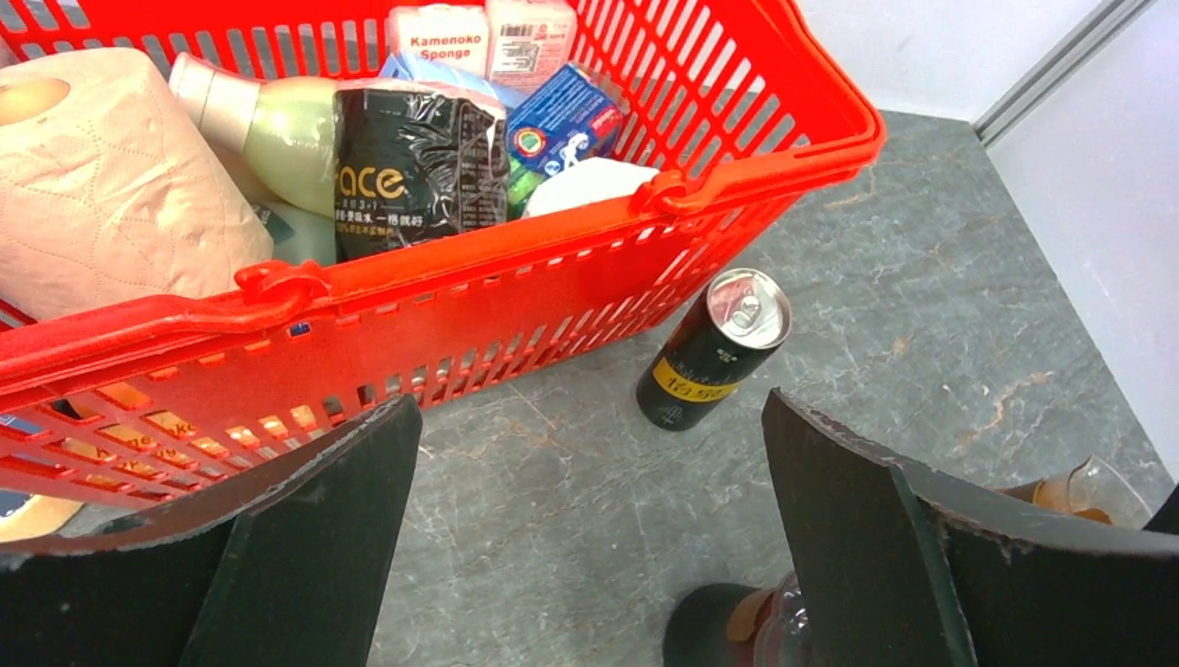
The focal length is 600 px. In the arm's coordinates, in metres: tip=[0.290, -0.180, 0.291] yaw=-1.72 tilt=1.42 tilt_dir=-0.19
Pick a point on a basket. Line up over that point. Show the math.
Basket: at (780, 132)
Going straight down, the gripper lands at: (481, 581)
Offset right in the image ≈ 0.146 m
Offset up in the image ≈ 0.242 m
Image right, in the arm's axes = (cos(yaw), sin(yaw)) = (cos(-1.72), sin(-1.72)) = (-0.149, -0.989)
Image up, in the arm's axes = (-sin(yaw), cos(yaw)) = (0.989, -0.149)
Move = offset right * image right + offset up * image up = 0.146 * (-0.149, -0.989) + 0.242 * (0.989, -0.149) = (0.218, -0.180) m
Target = tip + move = (0.290, -0.180) + (0.218, -0.180) = (0.508, -0.360) m
Length of the move = sqrt(0.218^2 + (-0.180)^2) = 0.283 m
Lined up already (within 0.02 m)? 0.283 >= 0.02, so no
